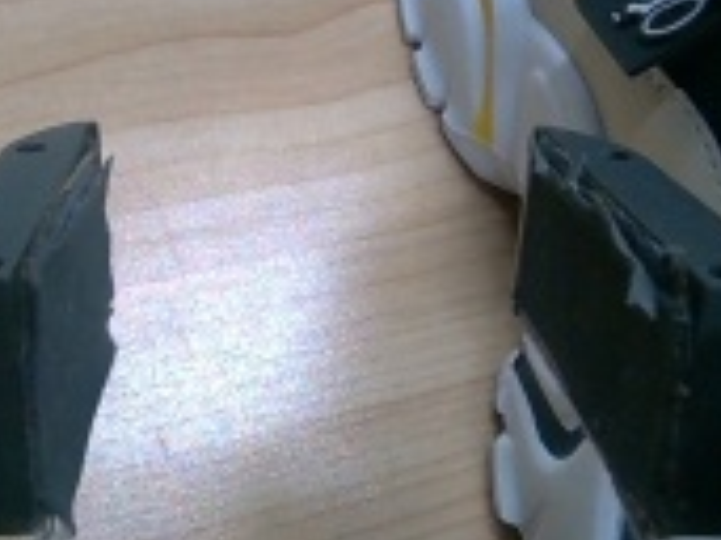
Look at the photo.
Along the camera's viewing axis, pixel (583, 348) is 9cm out.
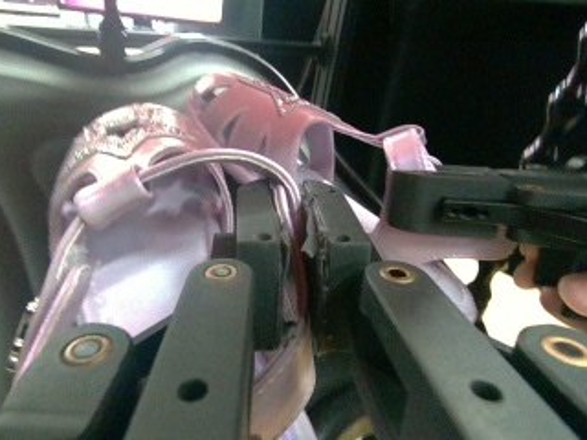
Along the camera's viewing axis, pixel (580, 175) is 17cm out.
